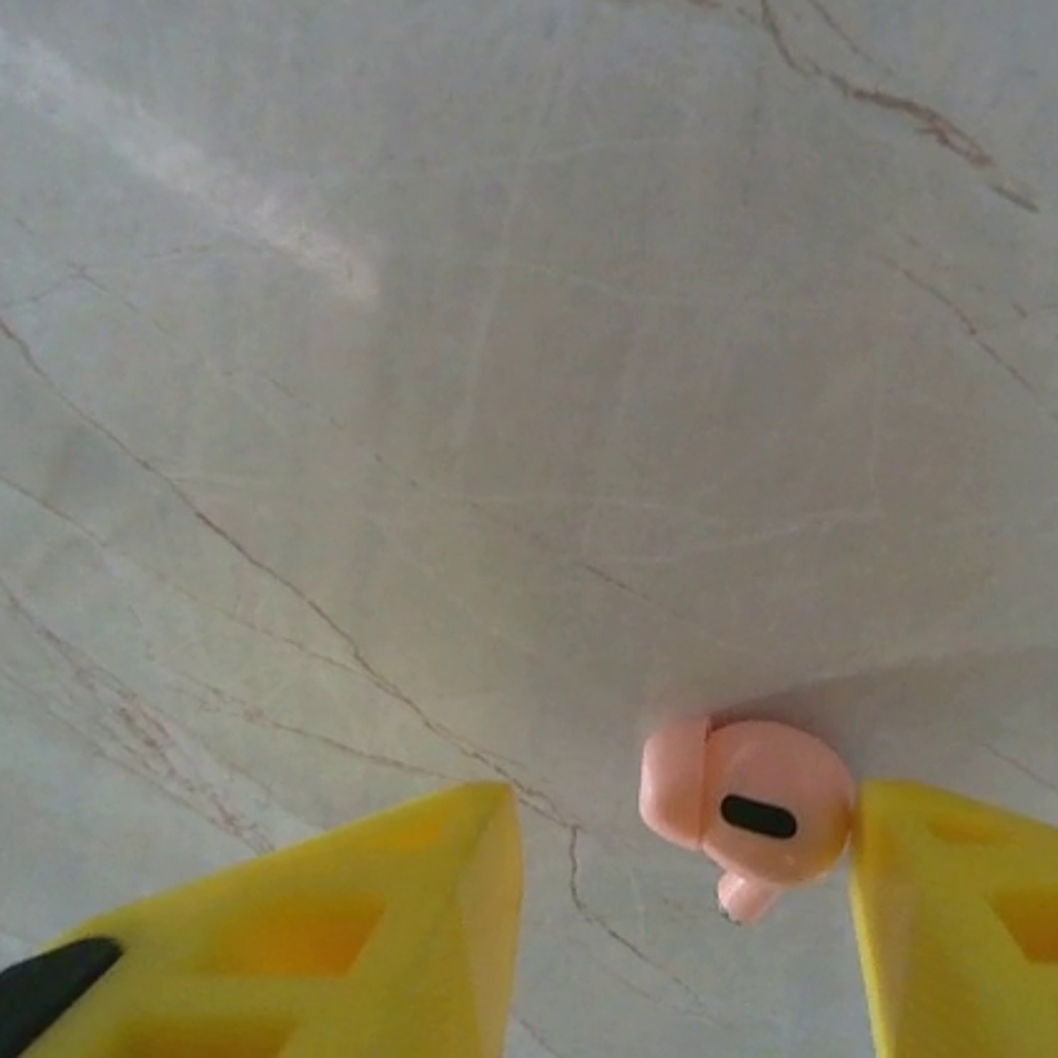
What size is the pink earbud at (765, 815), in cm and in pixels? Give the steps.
Physical size ≈ 2.0 cm
Opposite edges: (681, 721), (817, 874)
Size in pixels = √((817 - 681)² + (874 - 721)²) = 205 px
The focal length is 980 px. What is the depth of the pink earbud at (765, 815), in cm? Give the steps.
Distance from the camera = focal length · physical size / size in pixels = 980 · 2.0 / 205 = 9.6 cm
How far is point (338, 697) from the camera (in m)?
0.10
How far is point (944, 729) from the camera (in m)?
0.10
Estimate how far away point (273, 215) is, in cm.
7.4
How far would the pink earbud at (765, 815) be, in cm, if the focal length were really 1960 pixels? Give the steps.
Distance from the camera = focal length · physical size / size in pixels = 1960 · 2.0 / 205 = 19.1 cm
